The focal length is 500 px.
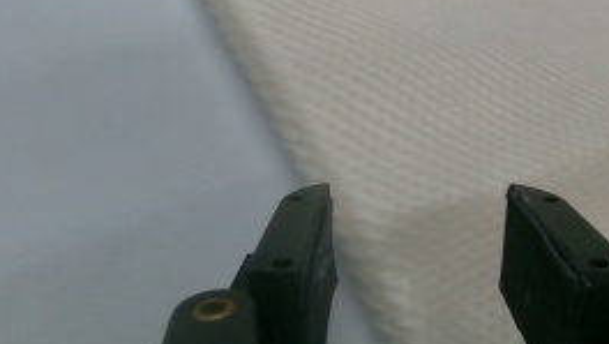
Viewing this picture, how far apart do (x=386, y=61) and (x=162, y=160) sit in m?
0.08

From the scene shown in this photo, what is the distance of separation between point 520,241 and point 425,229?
0.05 meters

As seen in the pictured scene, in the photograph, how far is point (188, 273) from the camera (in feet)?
0.41

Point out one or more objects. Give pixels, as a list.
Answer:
- towel (527,45)

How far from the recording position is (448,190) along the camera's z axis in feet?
0.48

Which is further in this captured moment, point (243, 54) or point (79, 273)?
point (243, 54)

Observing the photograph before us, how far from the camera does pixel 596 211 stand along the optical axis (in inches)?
6.30

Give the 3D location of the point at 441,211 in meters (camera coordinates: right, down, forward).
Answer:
(0.040, 0.011, 0.142)

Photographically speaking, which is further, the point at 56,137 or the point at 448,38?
the point at 448,38

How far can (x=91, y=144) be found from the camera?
0.434 ft

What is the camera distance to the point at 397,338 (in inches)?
4.66

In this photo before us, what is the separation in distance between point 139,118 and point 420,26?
103mm

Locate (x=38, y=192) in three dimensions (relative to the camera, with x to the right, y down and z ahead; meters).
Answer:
(-0.060, 0.005, 0.124)

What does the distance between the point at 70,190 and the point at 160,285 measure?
3.1 cm

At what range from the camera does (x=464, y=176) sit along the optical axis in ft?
0.50

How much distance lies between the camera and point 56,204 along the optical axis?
0.407ft

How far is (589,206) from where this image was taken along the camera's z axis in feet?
0.53
